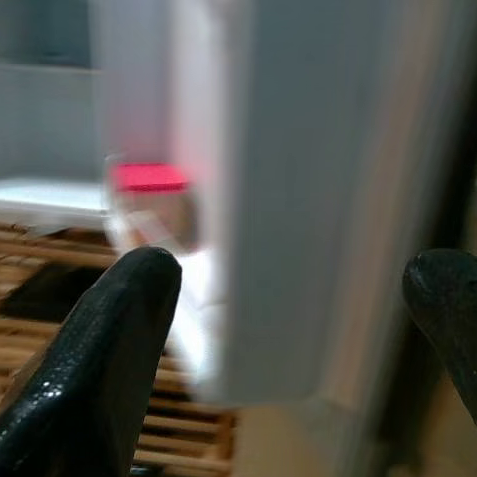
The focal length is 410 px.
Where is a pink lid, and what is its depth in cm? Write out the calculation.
Pixel: (133, 177)
Endpoints: (112, 178), (186, 178)
Apparent size = 186 − 112 = 74 px
Physical size ≈ 6.7 cm
Distance = focal length × physical size / apparent size = 410 × 6.7 / 74 = 37.1 cm
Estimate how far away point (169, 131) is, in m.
0.405
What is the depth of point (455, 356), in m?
0.082
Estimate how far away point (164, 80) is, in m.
0.390
